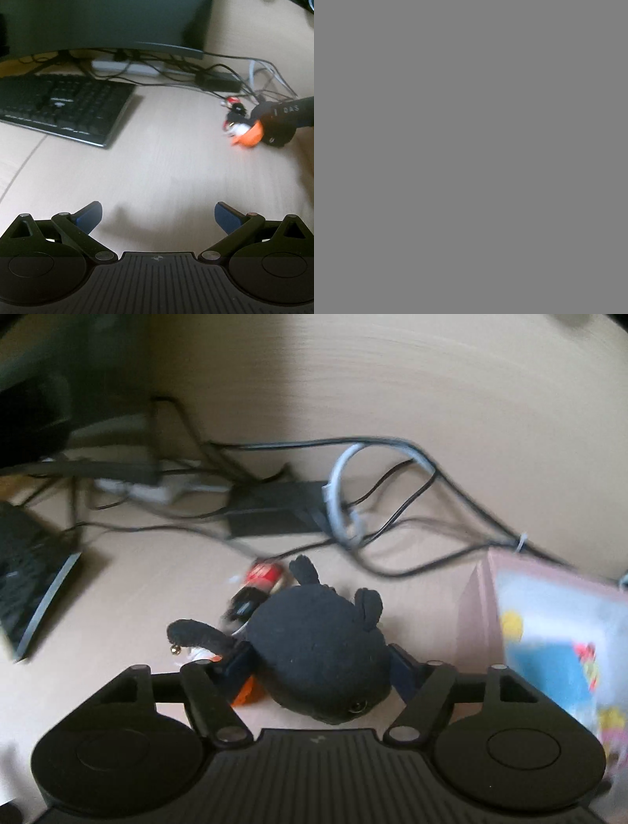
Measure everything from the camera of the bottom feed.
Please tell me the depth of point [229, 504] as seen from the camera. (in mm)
Point [229, 504] lies at roughly 275 mm from the camera.
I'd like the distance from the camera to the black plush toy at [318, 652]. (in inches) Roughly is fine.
The black plush toy at [318, 652] has a depth from the camera of 4 in.
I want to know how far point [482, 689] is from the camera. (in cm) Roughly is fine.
Along the camera's viewing axis, point [482, 689] is 7 cm out.
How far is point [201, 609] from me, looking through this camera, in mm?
The depth of point [201, 609] is 225 mm.
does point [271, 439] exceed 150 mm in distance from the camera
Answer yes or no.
yes
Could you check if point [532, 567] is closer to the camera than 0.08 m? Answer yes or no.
no
